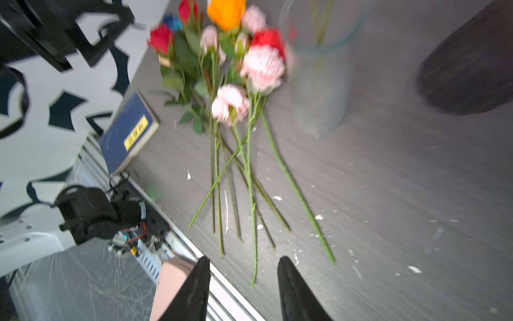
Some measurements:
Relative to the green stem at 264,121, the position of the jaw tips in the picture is lower.
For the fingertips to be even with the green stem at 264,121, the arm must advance 285 millimeters.
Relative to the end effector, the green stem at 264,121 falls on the right.
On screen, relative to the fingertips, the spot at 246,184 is higher.
